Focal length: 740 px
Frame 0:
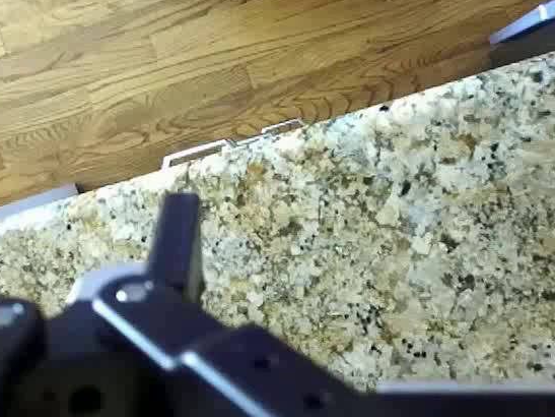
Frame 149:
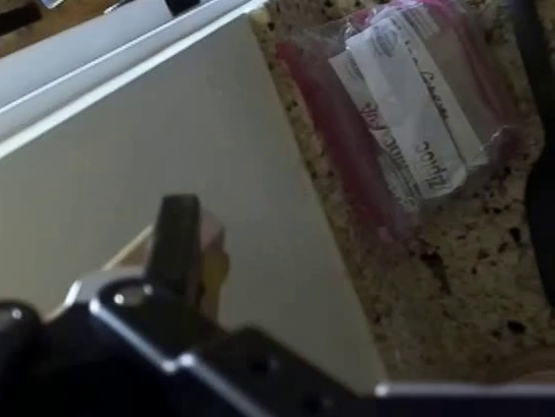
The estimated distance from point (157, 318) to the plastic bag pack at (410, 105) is 20.6 inches.
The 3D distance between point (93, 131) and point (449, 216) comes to 15.9 inches.
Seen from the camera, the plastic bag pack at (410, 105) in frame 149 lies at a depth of 24.0 inches.
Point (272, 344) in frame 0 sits 3.8 inches from the camera.
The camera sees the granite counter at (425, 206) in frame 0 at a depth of 23.4 inches.
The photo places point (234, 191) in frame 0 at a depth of 24.2 inches.
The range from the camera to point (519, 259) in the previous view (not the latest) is 23.3 inches.
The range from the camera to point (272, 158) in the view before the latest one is 23.8 inches.
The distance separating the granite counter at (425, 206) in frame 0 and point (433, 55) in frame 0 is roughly 39.3 inches.
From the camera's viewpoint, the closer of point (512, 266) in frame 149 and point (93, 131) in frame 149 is point (93, 131) in frame 149.
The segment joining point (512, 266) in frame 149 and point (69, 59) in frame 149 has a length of 17.7 inches.
